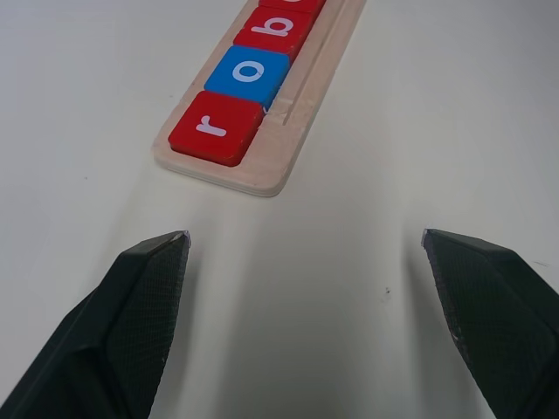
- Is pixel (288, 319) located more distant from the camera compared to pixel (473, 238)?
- Yes
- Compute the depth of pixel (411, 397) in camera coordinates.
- About 0.105 m
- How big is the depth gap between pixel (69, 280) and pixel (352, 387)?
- About 0.022 m
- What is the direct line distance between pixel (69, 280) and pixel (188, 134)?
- About 0.072 m
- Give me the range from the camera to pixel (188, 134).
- About 0.138 m
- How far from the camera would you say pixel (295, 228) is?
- About 0.134 m
